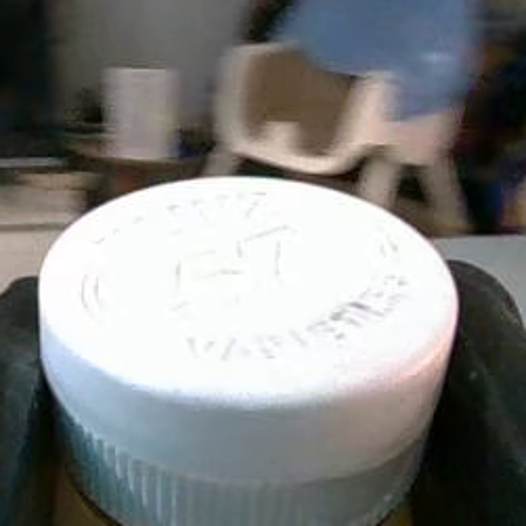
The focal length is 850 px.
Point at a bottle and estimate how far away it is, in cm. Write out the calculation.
Location: (246, 334)
Opposite edges: (61, 486), (409, 486)
Apparent size = 409 - 61 = 348 px
Actual size: about 3.0 cm
Distance from the camera = focal length * actual size / apparent size = 850 * 3.0 / 348 = 7.3 cm
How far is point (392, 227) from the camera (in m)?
0.08
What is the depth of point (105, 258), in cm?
7.9
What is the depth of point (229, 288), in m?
0.07
